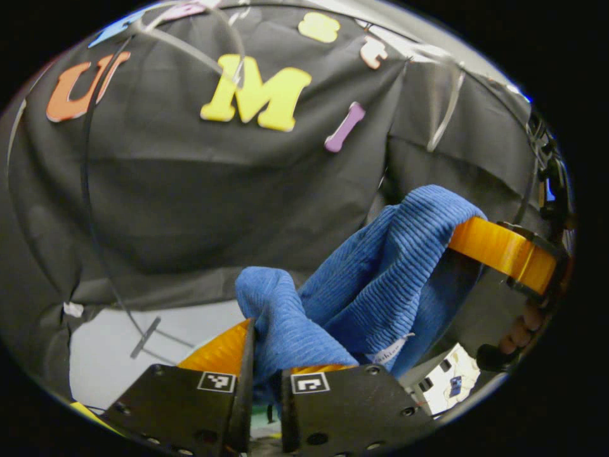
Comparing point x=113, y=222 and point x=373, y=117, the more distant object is point x=373, y=117.
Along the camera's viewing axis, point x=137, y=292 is 28.8 inches out.
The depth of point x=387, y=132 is 33.9 inches.
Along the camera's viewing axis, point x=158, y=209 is 22.7 inches out.
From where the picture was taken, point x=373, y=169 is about 37.5 inches away.
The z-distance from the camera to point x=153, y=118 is 15.2 inches.
